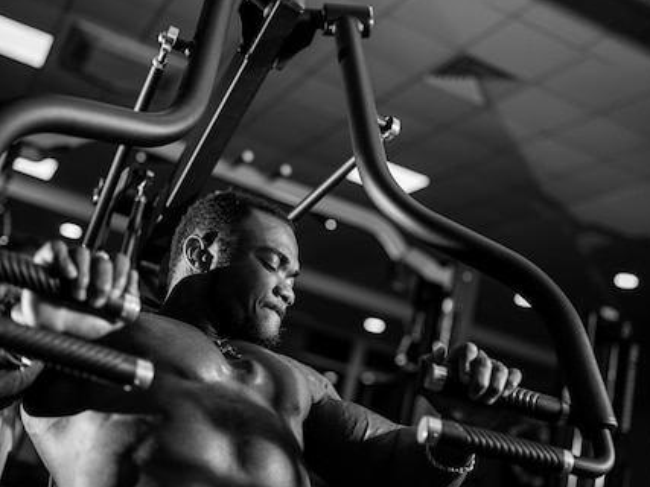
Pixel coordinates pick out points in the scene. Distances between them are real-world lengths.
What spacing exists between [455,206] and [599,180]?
141cm

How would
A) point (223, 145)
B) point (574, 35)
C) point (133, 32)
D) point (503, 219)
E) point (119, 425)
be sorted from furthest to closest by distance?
point (503, 219) > point (133, 32) > point (574, 35) > point (223, 145) > point (119, 425)

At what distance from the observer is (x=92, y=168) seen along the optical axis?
25.8ft

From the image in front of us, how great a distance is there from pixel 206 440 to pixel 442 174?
5256 mm

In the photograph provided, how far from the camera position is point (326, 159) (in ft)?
21.8

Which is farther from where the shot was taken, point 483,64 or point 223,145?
point 483,64

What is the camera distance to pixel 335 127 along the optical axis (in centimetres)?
602

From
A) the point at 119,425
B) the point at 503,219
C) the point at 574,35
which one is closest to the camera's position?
the point at 119,425

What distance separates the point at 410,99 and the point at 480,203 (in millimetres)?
1801

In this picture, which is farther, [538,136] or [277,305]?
[538,136]

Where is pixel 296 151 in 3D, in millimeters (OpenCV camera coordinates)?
(-239, -765, 6613)

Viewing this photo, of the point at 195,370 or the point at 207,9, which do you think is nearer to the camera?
the point at 207,9

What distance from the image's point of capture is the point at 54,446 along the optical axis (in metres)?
1.42

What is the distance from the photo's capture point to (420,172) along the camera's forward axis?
6.44 m

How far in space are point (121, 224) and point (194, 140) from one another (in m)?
7.26

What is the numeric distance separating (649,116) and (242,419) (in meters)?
4.25

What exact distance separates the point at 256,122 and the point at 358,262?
3437mm

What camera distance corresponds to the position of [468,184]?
6.55m

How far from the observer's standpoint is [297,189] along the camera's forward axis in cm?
363

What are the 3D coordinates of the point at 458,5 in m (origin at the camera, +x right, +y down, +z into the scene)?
(0.73, -1.29, 4.28)

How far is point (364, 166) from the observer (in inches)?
41.7

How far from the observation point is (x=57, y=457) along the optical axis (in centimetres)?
141

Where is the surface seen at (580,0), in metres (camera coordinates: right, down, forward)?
(1.32, -1.26, 4.07)
